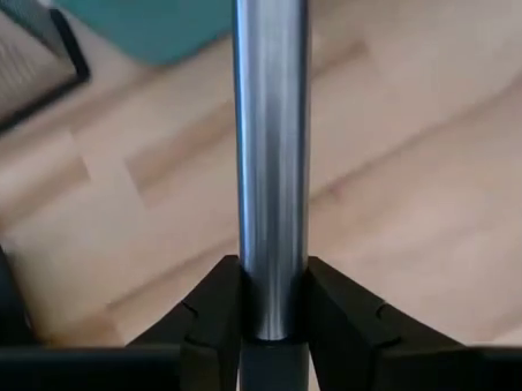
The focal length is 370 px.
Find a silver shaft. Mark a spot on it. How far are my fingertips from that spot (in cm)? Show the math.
Where the fingertips would meet: pixel (272, 276), depth ≈ 11.0 cm
Silver shaft: pixel (272, 21), depth ≈ 8.0 cm
Forward = object depth - fingertip depth = 8.0 - 11.0 = -3.0 cm
Right of the fingertips ≈ -0.3 cm
Down from the fingertips ≈ -6.0 cm
Distance = √(forward² + right² + down²) = √((-3.0)² + (-0.3)² + (-6.0)²) = 6.7 cm
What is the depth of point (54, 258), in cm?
28.7
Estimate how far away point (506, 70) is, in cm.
25.4
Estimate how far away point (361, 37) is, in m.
0.270
